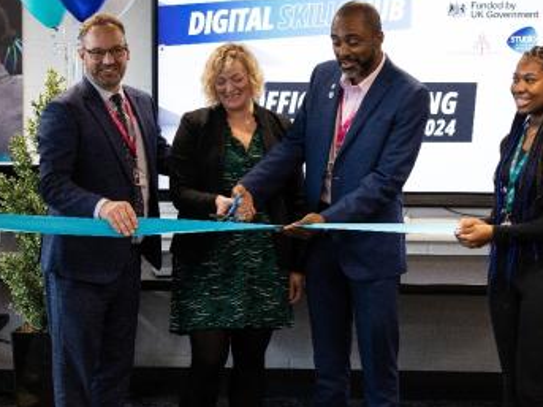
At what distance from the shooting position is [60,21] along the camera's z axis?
17.0ft

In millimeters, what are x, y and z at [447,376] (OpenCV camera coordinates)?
(975, 960, 5801)

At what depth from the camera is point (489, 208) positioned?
5624 millimetres

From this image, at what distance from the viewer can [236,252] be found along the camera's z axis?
3703 millimetres

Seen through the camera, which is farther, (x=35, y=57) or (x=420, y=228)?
(x=35, y=57)

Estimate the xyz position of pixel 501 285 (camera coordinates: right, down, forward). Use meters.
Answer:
(0.76, 0.27, 3.49)

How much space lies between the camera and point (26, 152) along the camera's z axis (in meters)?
4.11

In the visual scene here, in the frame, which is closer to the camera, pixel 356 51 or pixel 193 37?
pixel 356 51

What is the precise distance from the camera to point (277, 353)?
5835mm

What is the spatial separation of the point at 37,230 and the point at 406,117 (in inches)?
51.8

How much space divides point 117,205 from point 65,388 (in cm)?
71

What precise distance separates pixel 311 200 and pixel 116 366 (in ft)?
3.07

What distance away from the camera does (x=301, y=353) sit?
584 cm

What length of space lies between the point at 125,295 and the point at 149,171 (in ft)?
1.54

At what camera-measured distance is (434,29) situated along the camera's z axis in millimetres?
5587

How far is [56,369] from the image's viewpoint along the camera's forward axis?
12.0 ft

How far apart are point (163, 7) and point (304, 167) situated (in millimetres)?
1973

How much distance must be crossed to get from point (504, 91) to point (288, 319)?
7.89 ft

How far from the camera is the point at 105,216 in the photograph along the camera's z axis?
343cm

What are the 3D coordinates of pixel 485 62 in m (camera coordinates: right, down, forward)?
(1.13, -0.75, 5.58)
